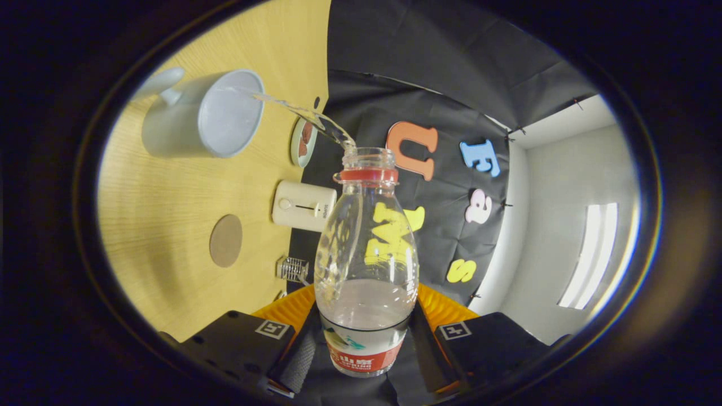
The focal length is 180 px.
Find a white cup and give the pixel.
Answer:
(200, 116)

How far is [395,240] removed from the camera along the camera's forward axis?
3.50 inches

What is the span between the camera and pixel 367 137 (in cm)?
82.8

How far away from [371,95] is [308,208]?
809 mm

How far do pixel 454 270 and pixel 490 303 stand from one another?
103.2 cm

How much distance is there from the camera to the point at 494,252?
125.5cm

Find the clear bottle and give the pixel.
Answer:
(365,263)

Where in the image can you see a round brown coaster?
[225,240]

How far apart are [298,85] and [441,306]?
1.678ft

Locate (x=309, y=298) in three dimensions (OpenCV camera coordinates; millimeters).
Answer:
(-37, 66, 104)

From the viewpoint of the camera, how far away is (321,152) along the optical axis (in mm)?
782

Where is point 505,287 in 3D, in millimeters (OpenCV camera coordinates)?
(1546, 984, 1427)

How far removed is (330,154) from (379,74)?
0.59 meters

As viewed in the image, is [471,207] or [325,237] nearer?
[325,237]

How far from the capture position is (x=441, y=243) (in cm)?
102.2

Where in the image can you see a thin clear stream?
(308,117)

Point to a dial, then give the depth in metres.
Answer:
(285, 203), 0.436 metres

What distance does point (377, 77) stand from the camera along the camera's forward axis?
0.75m

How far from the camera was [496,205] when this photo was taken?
1125mm

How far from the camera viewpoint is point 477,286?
120.7 centimetres

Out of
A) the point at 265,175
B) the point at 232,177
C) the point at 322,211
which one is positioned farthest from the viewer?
the point at 322,211

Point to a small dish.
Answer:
[303,141]

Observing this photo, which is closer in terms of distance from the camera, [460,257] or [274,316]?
[274,316]
